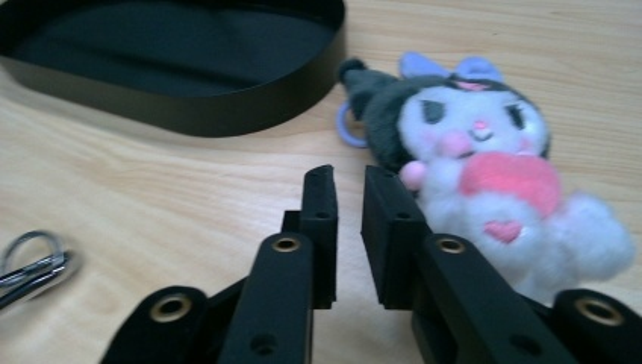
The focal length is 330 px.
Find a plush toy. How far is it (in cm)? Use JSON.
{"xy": [458, 134], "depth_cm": 10.8}
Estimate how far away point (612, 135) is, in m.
0.166
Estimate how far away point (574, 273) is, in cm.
8.6
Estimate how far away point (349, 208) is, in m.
0.154
